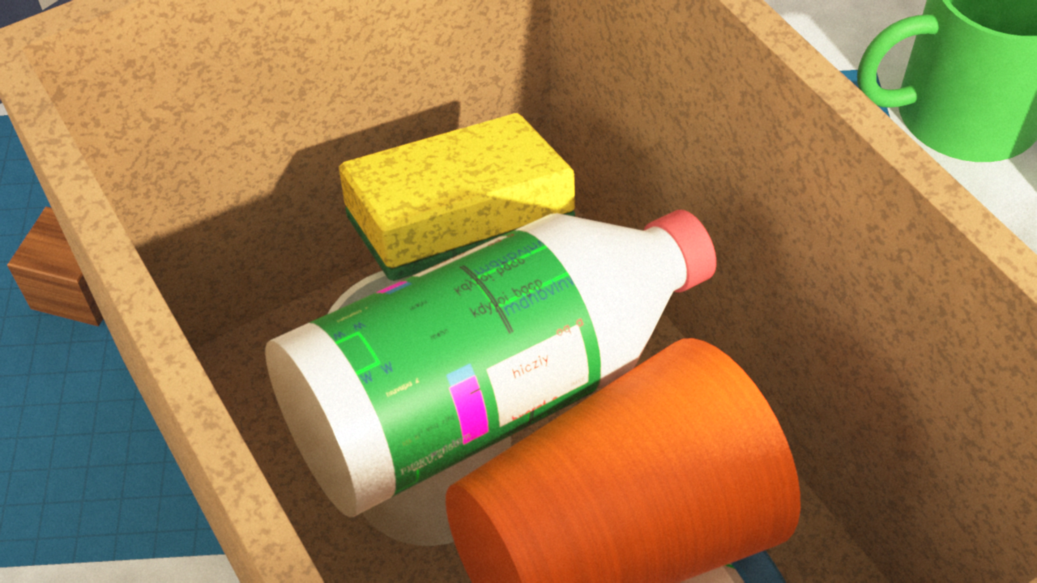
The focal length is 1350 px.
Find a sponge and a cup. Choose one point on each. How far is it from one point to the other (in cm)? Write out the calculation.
Sponge: at (454, 193), depth ≈ 55.9 cm
Cup: at (634, 482), depth ≈ 45.0 cm
Difference in the image plane ≈ 12.4 cm
Depth difference = 55.9 - 45.0 = 10.9 cm
Distance = √(difference in the image plane² + depth difference²) = √(12.4² + 10.9²) = 16.5 cm
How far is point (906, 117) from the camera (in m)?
0.76
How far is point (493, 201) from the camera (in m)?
0.56
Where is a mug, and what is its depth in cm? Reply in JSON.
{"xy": [964, 77], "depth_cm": 70.4}
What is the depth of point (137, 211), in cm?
59.0
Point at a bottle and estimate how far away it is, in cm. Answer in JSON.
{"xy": [476, 348], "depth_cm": 46.0}
